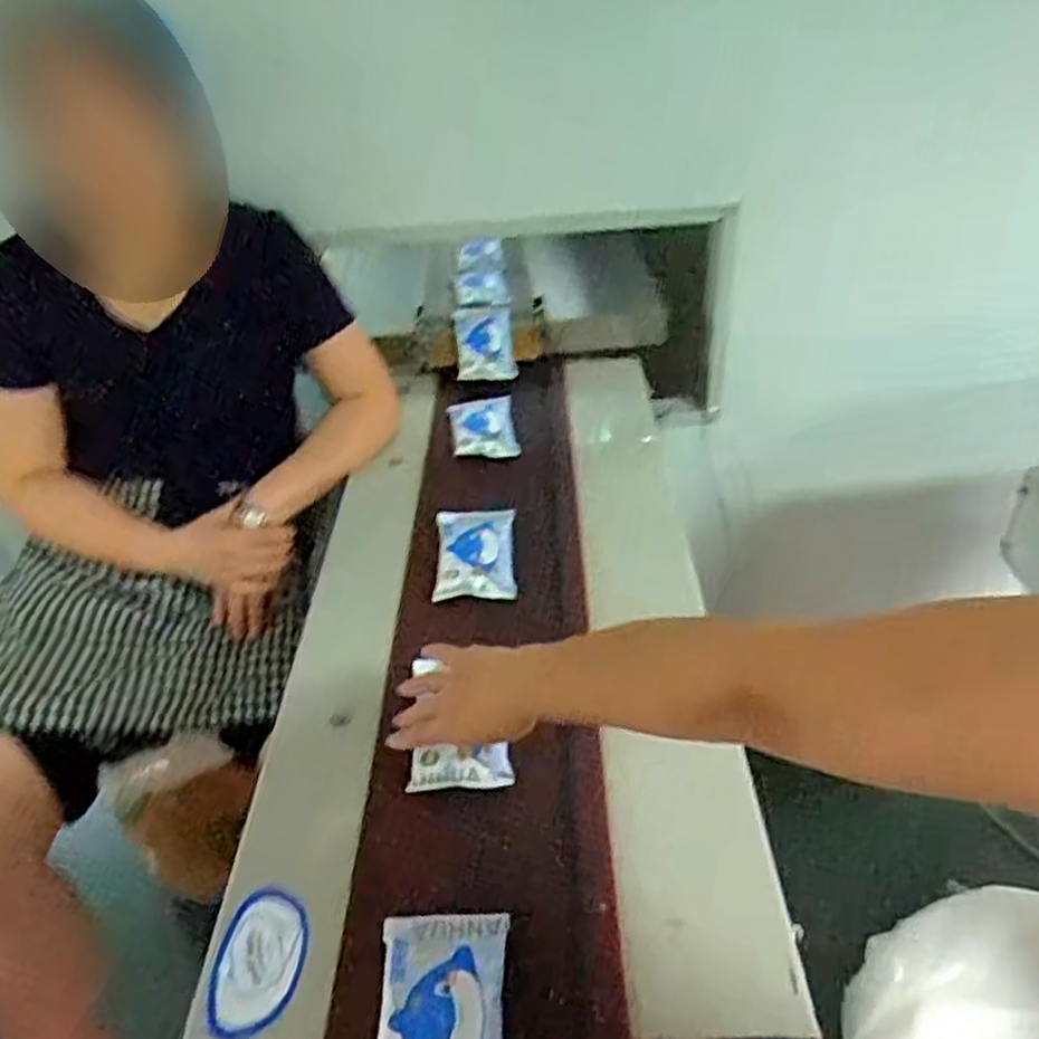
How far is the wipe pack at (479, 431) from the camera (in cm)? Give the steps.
Opposite edges: (451, 436), (514, 426)
True size ≈ 8.4 cm
Size in pixels = √((514 − 451)² + (436 − 426)²) = 64 px
Focal length ≈ 810 px
Depth = focal length × true size ÷ size in pixels = 810 × 8.4 ÷ 64 = 106.3 cm
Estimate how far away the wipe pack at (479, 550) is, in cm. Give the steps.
Opposite edges: (475, 511), (475, 598)
True size ≈ 9.6 cm
Size in pixels = 598 − 511 = 87 px
Depth = focal length × true size ÷ size in pixels = 810 × 9.6 ÷ 87 = 89.4 cm
